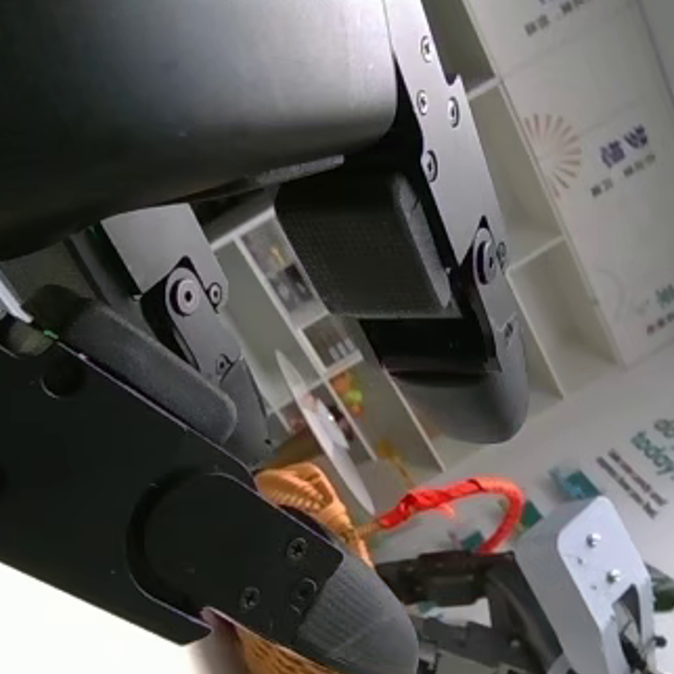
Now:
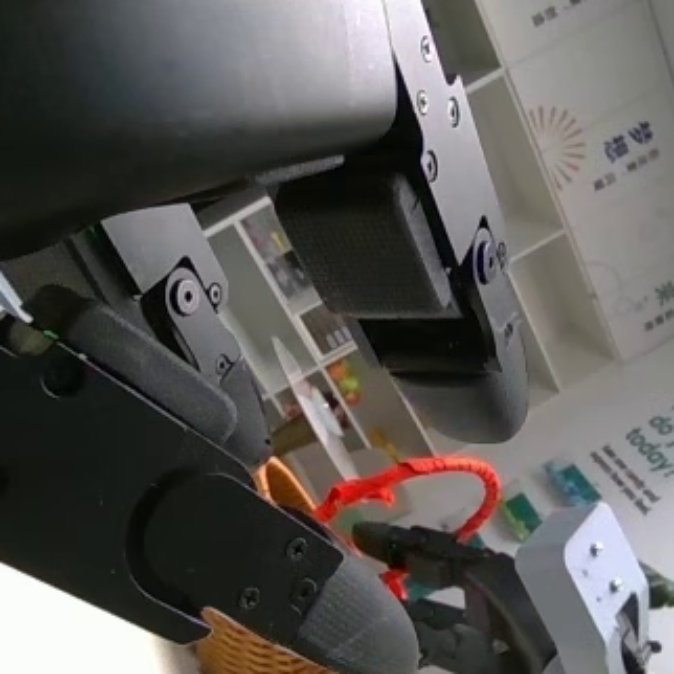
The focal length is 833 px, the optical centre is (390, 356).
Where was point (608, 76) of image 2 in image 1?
[602, 82]
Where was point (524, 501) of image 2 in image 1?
[529, 505]
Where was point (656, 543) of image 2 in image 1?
[664, 546]
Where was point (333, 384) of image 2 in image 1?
[337, 396]
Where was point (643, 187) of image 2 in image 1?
[641, 191]
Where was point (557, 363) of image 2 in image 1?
[560, 368]
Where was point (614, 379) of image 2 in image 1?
[617, 384]
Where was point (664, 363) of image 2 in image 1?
[667, 366]
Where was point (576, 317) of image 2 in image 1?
[578, 322]
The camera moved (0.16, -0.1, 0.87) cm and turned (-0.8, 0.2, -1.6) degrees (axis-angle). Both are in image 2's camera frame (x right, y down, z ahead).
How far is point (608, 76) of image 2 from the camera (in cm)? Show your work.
In image 1: (602, 82)
Lens distortion: small
Corrected for the turn = (602, 82) rotated by (0.8, -0.2, 1.6) degrees = (608, 75)
Parallax in y = 75 - 76 = -1 px, too small to triangulate
Depth by eye: about 382.9 cm
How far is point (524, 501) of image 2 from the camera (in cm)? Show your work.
In image 1: (529, 505)
Lens distortion: small
Corrected for the turn = (529, 505) rotated by (0.8, -0.2, 1.6) degrees = (522, 497)
Parallax in y = 497 - 501 = -4 px, too small to triangulate
Depth by eye: about 386.3 cm
